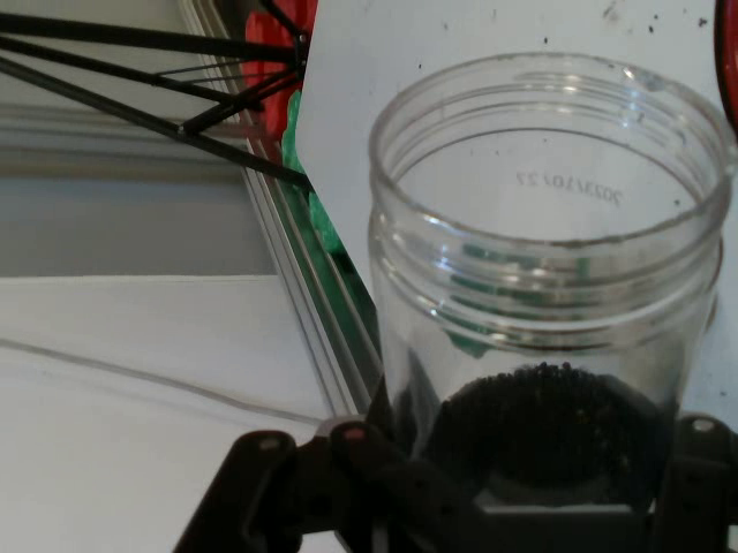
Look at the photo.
the surface at 4,423 camera depth (m) = 0.66
which farther the surface at 325,251 or the surface at 120,131 = surface at 120,131
the surface at 269,361 observed depth (m) = 0.80
the surface at 47,453 distance from viewpoint (m) = 0.65
measured distance the surface at 269,361 to the surface at 111,336 (m) = 0.17
